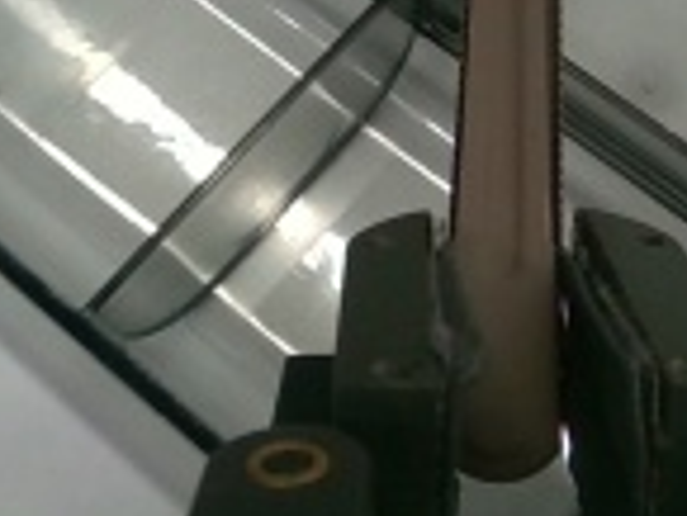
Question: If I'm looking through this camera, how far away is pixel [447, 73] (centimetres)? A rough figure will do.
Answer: 15 centimetres

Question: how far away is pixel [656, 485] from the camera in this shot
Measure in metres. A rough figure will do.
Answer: 0.07 metres

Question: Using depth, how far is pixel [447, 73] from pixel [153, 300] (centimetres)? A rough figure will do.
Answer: 5 centimetres

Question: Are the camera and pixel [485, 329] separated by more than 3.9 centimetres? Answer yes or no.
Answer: Yes

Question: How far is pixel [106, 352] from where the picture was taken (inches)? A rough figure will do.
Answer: 6 inches

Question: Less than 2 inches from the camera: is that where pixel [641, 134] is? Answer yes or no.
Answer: No

